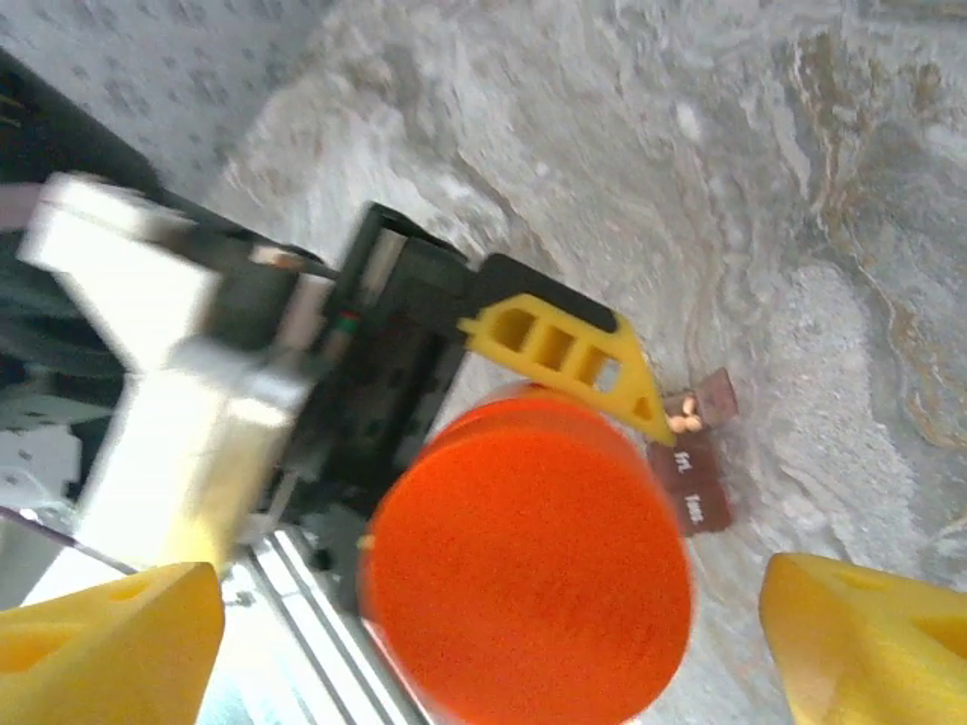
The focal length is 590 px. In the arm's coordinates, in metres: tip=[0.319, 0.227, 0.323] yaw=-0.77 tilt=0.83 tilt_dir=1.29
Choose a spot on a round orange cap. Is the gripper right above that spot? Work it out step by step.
Round orange cap: pixel (529, 582)
Where the gripper would land: (492, 586)
Error right in the picture ≈ 0.008 m
Error up in the picture ≈ 0.001 m
Picture right, in the arm's axes = (cos(yaw), sin(yaw)) = (cos(-0.77), sin(-0.77)) = (0.718, -0.696)
Picture up, in the arm's axes = (-sin(yaw), cos(yaw)) = (0.696, 0.718)
Move = error right × picture right + error up × picture up = 0.008 × (0.718, -0.696) + 0.001 × (0.696, 0.718) = (0.006, -0.005) m
Goal = tip + move = (0.319, 0.227) + (0.006, -0.005) = (0.325, 0.222) m
Length of the move = √(0.006² + (-0.005)²) = 0.008 m
Lined up (within 0.02 m)? 0.008 < 0.02, so yes
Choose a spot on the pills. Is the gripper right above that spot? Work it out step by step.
Pills: pixel (688, 408)
Where the gripper would land: (492, 586)
Error right in the picture ≈ -0.010 m (as if seen from straight overhead; perspective puts the point's pixel right of the landing spot)
Error up in the picture ≈ 0.078 m
Picture right, in the arm's axes = (cos(yaw), sin(yaw)) = (cos(-0.77), sin(-0.77)) = (0.718, -0.696)
Picture up, in the arm's axes = (-sin(yaw), cos(yaw)) = (0.696, 0.718)
Move = error right × picture right + error up × picture up = -0.010 × (0.718, -0.696) + 0.078 × (0.696, 0.718) = (0.047, 0.063) m
Goal = tip + move = (0.319, 0.227) + (0.047, 0.063) = (0.366, 0.290) m
Length of the move = √(0.047² + 0.063²) = 0.079 m
Lined up (within 0.02 m)? 0.079 ≥ 0.02, so no
